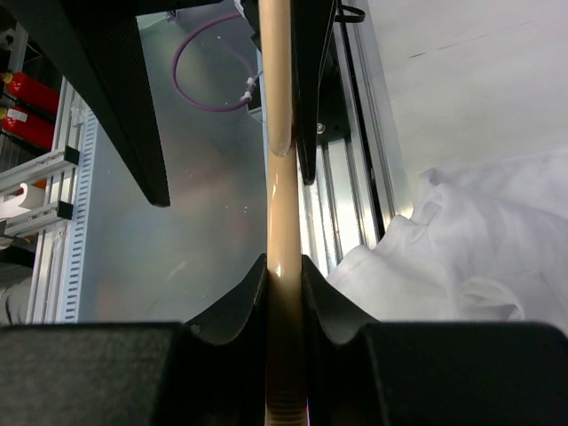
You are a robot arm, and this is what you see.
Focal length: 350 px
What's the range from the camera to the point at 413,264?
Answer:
34.4 cm
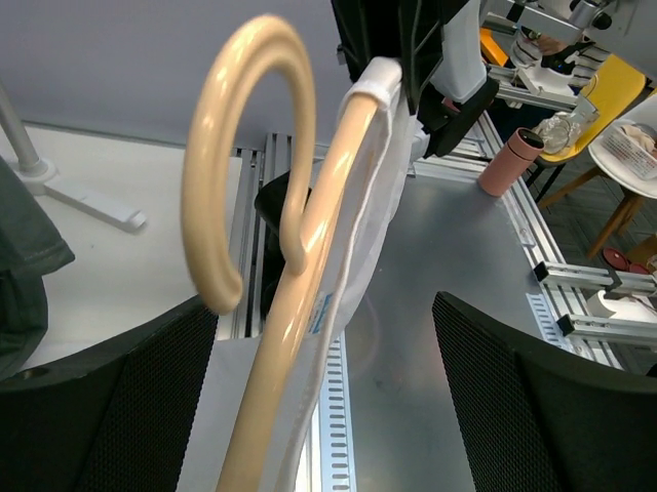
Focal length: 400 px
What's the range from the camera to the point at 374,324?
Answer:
58.5 cm
